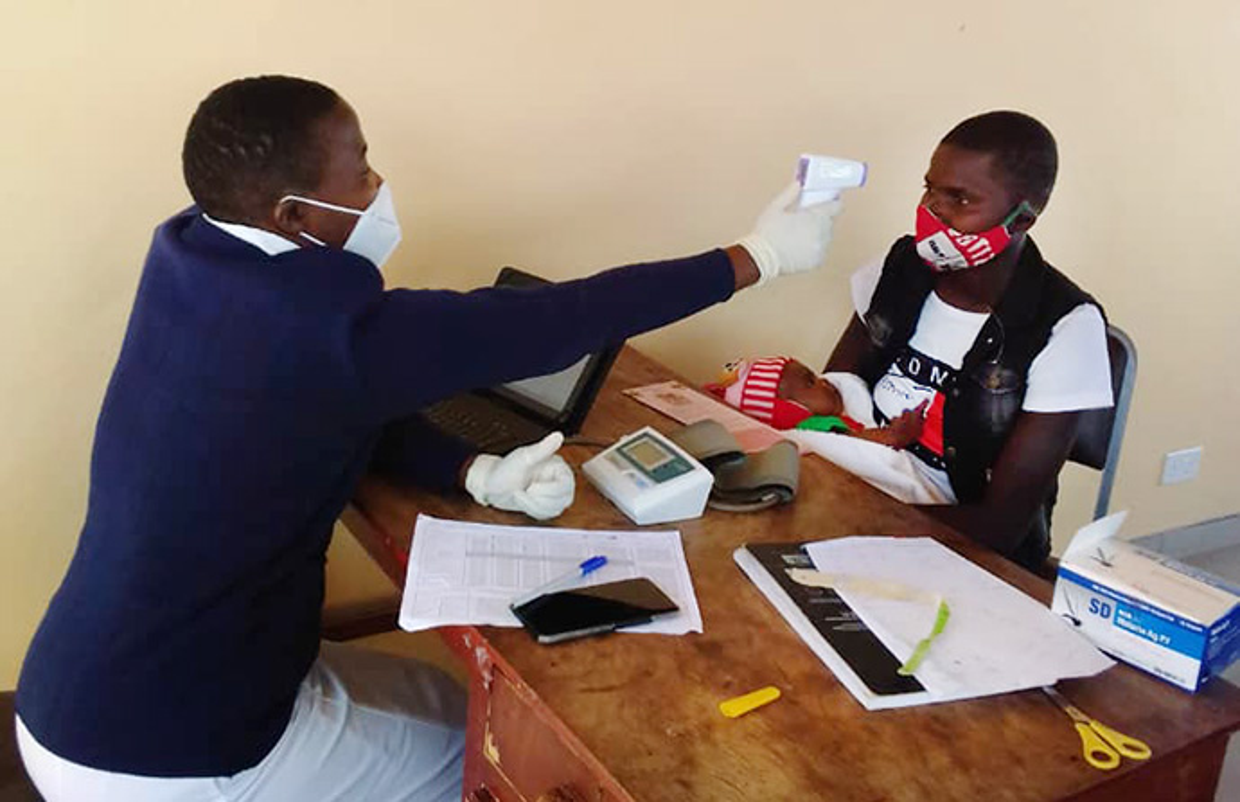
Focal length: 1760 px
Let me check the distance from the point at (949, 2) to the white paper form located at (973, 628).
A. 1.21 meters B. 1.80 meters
A
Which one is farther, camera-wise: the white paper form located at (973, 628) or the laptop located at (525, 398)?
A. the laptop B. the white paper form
A
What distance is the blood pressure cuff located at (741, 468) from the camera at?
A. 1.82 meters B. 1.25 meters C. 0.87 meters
A
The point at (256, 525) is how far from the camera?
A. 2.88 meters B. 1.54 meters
B
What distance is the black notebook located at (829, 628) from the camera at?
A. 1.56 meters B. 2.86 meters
A
